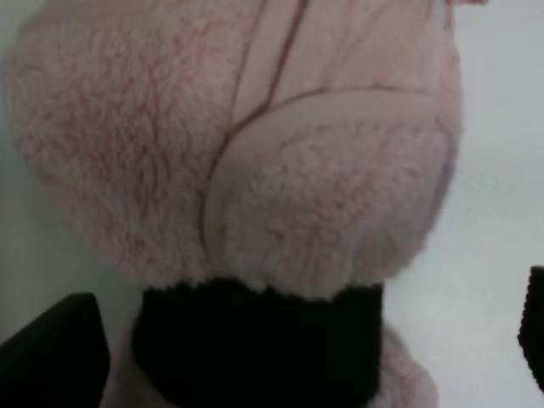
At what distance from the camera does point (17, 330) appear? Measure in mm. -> Around 167 mm.
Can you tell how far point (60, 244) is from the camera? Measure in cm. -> Around 17.0 cm.
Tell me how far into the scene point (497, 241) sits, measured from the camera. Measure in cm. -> Around 17.5 cm.
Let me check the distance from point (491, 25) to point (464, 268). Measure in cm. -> Around 8.0 cm.
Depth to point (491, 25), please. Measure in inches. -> Around 6.7 in.
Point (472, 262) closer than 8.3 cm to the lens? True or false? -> False.
